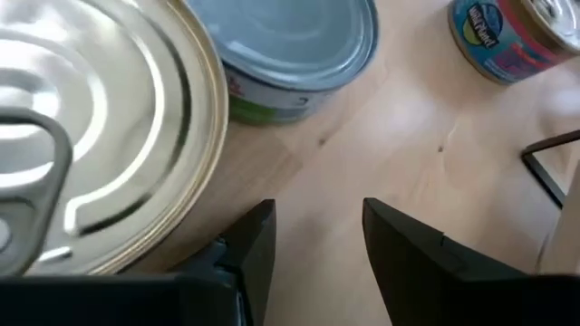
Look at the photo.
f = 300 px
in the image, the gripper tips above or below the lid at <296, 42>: below
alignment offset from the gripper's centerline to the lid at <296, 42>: left by 0.007 m / up by 0.059 m
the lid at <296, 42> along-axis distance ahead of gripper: 0.010 m
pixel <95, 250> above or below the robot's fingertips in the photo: below
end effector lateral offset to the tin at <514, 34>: right by 0.125 m
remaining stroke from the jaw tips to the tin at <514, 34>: 0.095 m
